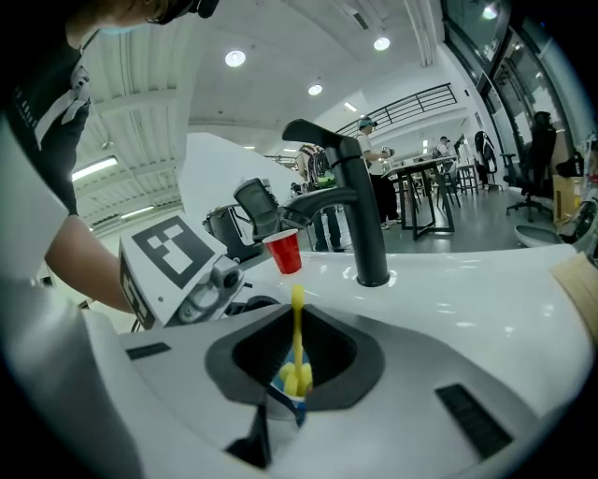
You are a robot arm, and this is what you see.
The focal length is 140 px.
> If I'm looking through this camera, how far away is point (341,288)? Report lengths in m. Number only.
0.187
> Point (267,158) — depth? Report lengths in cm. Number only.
438.0
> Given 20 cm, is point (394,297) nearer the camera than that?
Yes.
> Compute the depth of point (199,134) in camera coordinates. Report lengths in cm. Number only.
280.6
